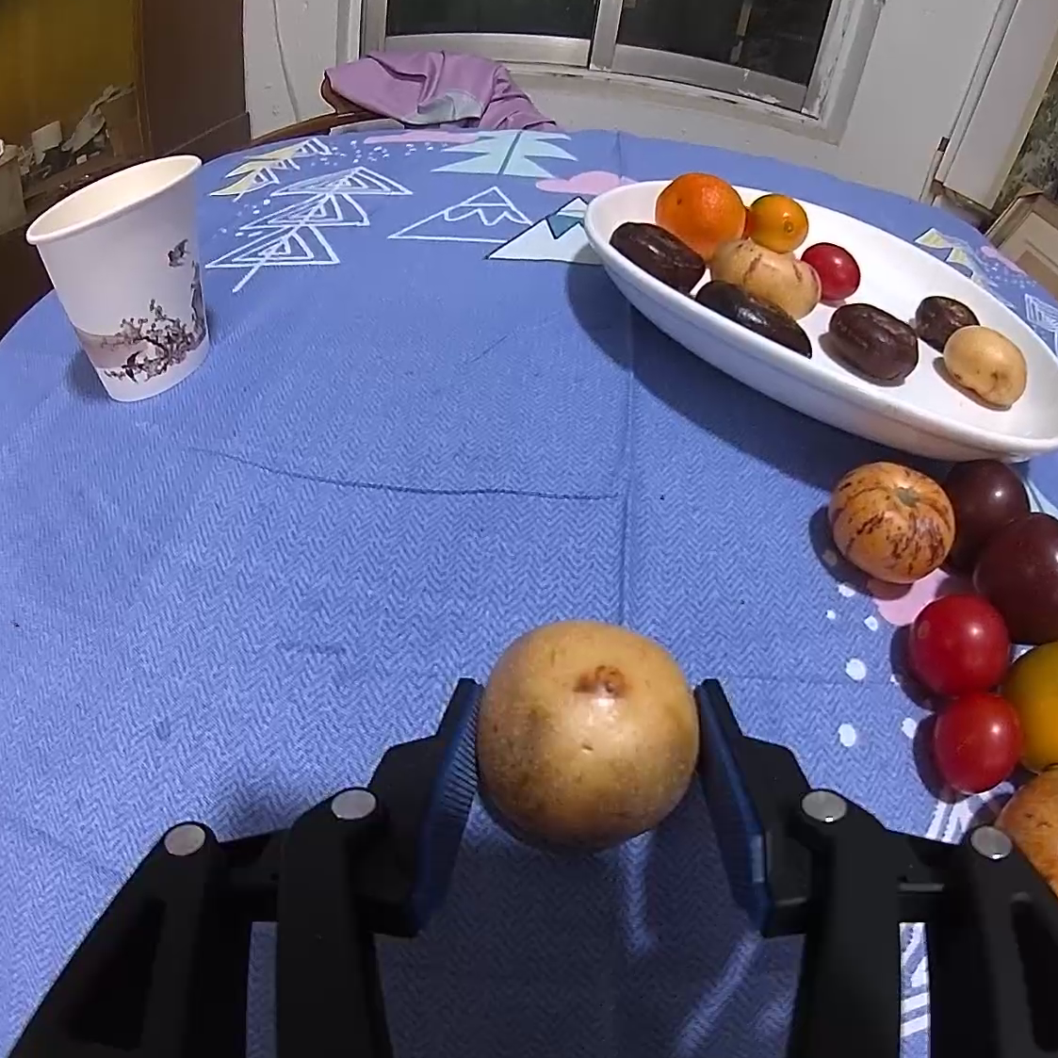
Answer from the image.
Input: Is the horizontal gap from the paper cup to the left edge bigger than half the image width?
(a) yes (b) no
Output: (b)
Input: For an observer opposite the camera and looking at it, does the paper cup appear to the right of the tan round fruit @ [587, 734]?
(a) no (b) yes
Output: (b)
Input: Suppose a robot must pull the white plate @ [922, 415], not push it, so it ends up further off-centre in the image. Which side of the white plate @ [922, 415] should the gripper hold, left or right?
(a) right (b) left
Output: (a)
Input: To look directly at the white plate @ [922, 415], should a person sharing the camera's viewpoint turn right or left?
(a) right (b) left
Output: (a)
